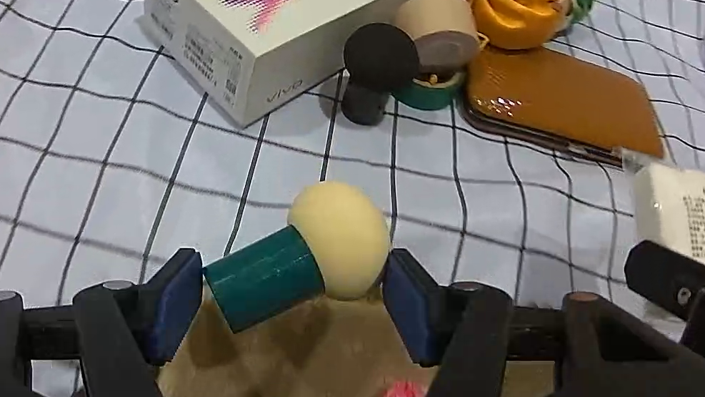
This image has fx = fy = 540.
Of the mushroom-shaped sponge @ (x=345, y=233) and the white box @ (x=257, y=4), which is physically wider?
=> the white box
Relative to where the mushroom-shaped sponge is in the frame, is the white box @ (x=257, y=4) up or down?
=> up
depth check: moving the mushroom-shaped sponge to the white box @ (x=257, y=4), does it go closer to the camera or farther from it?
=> farther
